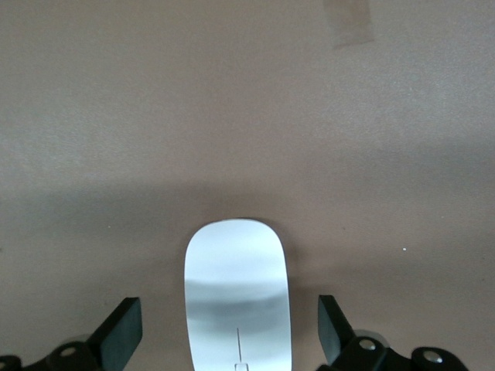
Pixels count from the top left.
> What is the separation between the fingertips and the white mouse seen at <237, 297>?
I estimate 0.007 m.
